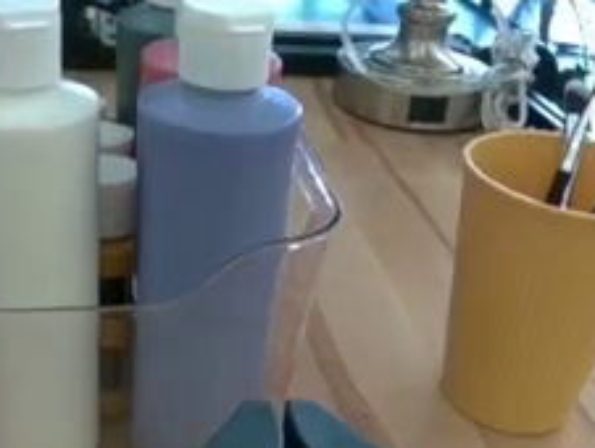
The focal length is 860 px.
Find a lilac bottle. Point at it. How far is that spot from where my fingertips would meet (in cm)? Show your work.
Where the fingertips would meet: pixel (301, 441), depth ≈ 10.9 cm
Lilac bottle: pixel (217, 119), depth ≈ 24.2 cm
Ahead = object depth − fingertip depth = 24.2 − 10.9 = 13.3 cm
Right of the fingertips ≈ -1.1 cm
Down from the fingertips ≈ -6.9 cm
Total distance = √(ahead² + right² + down²) = √(13.3² + (-1.1)² + (-6.9)²) = 15.0 cm
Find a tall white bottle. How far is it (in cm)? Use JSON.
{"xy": [14, 117], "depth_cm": 22.9}
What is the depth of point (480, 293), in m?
0.327
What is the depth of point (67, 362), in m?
0.269
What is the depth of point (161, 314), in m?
0.262
